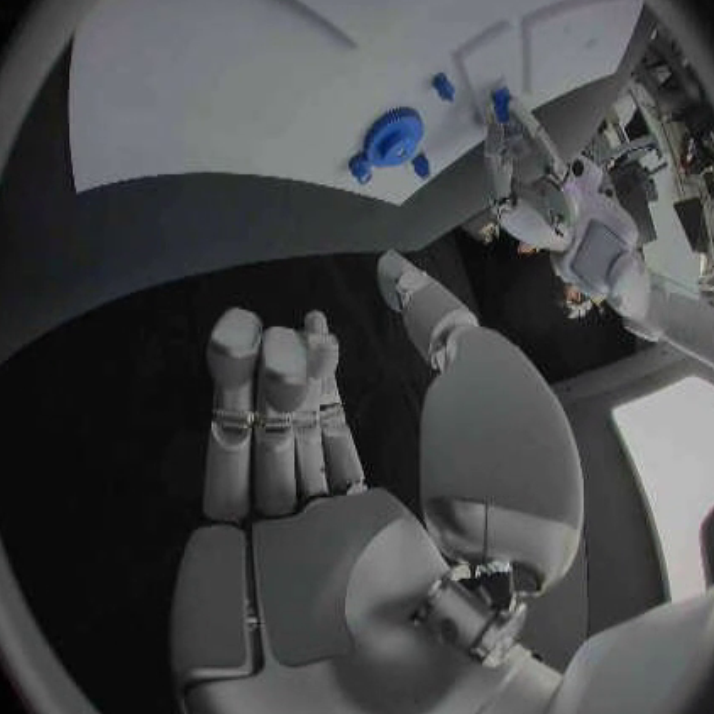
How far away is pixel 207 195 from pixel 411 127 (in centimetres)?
18.3

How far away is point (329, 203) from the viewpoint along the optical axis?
0.27 metres

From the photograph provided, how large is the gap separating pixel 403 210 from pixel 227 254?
319 mm

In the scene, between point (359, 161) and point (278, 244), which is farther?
point (278, 244)

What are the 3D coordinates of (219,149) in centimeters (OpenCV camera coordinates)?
(-9.5, -11.3, 11.5)

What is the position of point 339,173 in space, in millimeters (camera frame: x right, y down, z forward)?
(-20, -154, 211)

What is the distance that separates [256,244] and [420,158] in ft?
0.72

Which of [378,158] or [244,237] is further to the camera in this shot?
[244,237]

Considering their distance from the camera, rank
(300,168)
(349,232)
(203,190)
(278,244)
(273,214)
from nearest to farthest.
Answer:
(203,190), (300,168), (273,214), (278,244), (349,232)

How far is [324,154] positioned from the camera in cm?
17.6

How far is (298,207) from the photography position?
24.1cm

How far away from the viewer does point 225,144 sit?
0.12 metres

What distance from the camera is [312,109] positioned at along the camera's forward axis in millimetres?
124

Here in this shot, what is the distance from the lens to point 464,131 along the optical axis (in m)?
0.20

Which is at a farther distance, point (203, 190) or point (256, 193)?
point (256, 193)

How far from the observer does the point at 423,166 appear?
22.8 cm

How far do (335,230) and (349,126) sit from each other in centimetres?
20.5

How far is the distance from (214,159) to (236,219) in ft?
0.27

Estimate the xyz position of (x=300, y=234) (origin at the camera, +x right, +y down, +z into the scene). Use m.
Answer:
(-0.082, -0.141, 0.307)

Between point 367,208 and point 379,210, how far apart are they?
0.04 meters

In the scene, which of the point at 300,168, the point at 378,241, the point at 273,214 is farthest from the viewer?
the point at 378,241

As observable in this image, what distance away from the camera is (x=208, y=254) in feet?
0.73

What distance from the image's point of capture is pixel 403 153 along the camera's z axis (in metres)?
0.18
